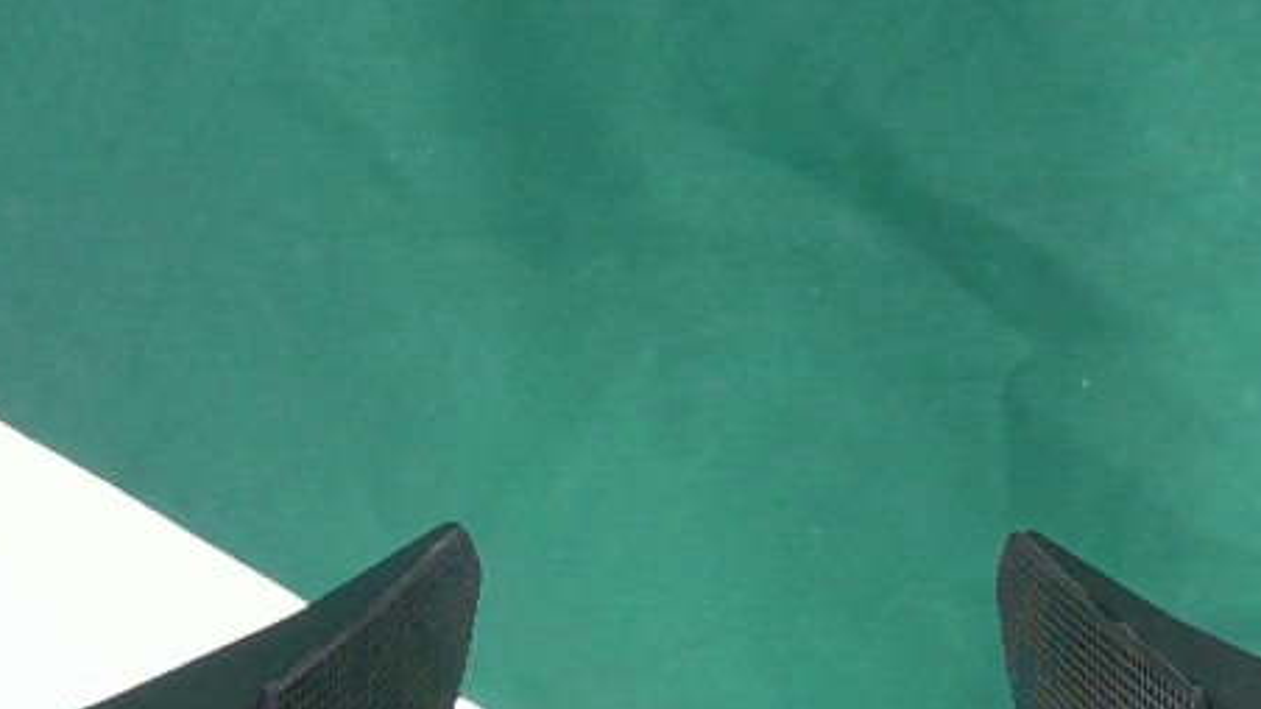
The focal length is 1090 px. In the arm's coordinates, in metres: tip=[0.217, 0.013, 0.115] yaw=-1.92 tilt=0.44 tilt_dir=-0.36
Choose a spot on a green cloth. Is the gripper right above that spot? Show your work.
Green cloth: at (740, 168)
Where the gripper would land: (740, 305)
Gap right in the image: about -0.001 m
Gap up in the image: about 0.031 m
Image right, in the arm's axes = (cos(yaw), sin(yaw)) = (cos(-1.92), sin(-1.92)) = (-0.342, -0.940)
Image up, in the arm's axes = (-sin(yaw), cos(yaw)) = (0.940, -0.342)
Move = gap right * image right + gap up * image up = -0.001 * (-0.342, -0.940) + 0.031 * (0.940, -0.342) = (0.029, -0.010) m
New position = tip + move = (0.217, 0.013) + (0.029, -0.010) = (0.246, 0.003) m
Distance to move = sqrt(0.029^2 + (-0.010)^2) = 0.031 m
Lined up (within 0.02 m)? 0.031 >= 0.02, so no
